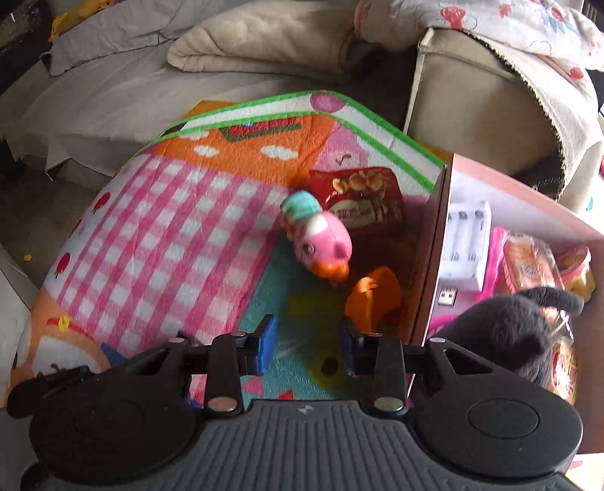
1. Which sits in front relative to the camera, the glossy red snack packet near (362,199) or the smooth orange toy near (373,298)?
The smooth orange toy.
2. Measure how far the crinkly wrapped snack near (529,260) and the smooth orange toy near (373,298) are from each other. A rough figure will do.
14 centimeters.
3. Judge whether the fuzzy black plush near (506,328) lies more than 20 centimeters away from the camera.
No.
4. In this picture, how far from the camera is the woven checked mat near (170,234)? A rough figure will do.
23 centimeters.
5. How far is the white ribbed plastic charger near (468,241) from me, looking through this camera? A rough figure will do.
19 centimeters.
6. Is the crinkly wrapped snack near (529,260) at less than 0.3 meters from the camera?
Yes.
